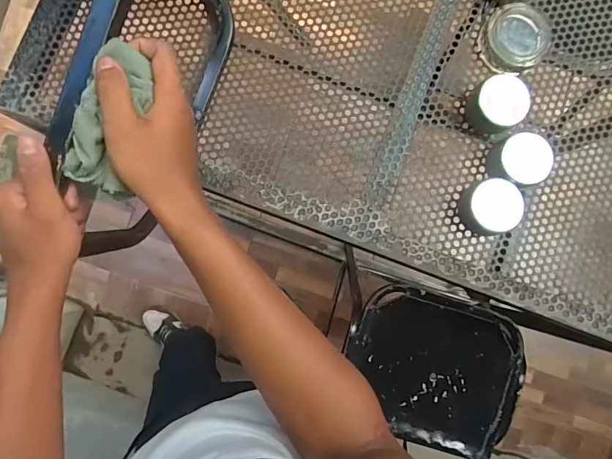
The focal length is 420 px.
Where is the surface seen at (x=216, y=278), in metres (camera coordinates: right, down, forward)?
(-0.069, 0.038, 0.321)

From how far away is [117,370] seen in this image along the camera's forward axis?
4.355 ft

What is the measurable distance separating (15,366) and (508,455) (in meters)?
1.584

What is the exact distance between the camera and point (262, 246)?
1.369 m

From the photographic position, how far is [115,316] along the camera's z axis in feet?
4.385

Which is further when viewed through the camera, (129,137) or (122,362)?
(122,362)

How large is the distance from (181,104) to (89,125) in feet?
0.223

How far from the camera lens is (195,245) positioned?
12.50 inches

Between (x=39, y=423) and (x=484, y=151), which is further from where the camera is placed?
(x=484, y=151)

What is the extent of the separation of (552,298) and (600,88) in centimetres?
34.5

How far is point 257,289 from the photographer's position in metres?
0.321

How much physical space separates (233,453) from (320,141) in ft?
1.462

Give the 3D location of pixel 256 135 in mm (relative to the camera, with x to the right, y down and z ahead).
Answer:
(-77, -147, 651)

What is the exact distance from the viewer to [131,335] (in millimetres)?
1322

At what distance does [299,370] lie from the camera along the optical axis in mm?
319

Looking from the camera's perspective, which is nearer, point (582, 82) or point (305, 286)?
point (582, 82)

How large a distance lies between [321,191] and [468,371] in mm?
557

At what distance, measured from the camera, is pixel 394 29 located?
668mm

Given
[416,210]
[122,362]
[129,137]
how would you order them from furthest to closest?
[122,362] > [416,210] > [129,137]

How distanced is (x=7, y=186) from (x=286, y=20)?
1.641 ft

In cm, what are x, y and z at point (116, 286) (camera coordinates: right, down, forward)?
(-61.5, 18.4, 135.2)

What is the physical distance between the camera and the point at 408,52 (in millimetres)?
661

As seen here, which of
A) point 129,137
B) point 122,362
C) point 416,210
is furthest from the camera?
point 122,362
